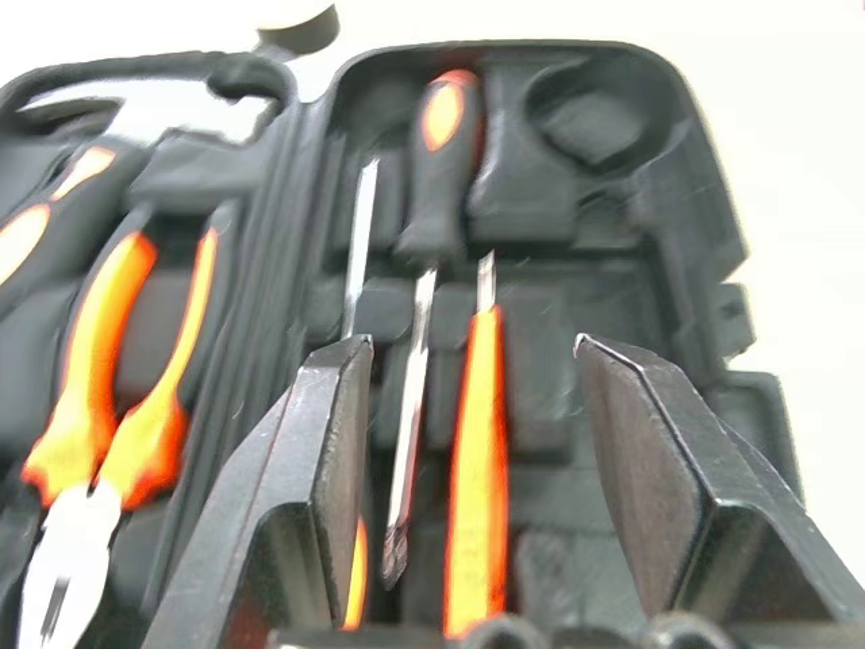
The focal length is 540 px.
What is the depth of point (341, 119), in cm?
20.9
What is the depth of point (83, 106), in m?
0.22
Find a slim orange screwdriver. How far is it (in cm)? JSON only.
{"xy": [476, 555], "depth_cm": 13.0}
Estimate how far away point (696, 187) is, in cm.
17.8
